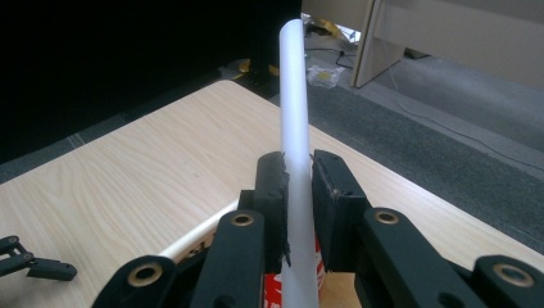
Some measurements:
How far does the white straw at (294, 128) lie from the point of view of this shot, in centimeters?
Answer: 11 cm
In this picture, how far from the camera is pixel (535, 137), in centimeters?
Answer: 141 cm
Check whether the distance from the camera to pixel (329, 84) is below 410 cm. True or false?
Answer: True
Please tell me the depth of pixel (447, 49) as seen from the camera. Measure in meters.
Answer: 1.29 m
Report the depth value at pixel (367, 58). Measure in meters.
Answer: 1.61 m
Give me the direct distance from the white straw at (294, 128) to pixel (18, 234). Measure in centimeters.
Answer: 41 cm
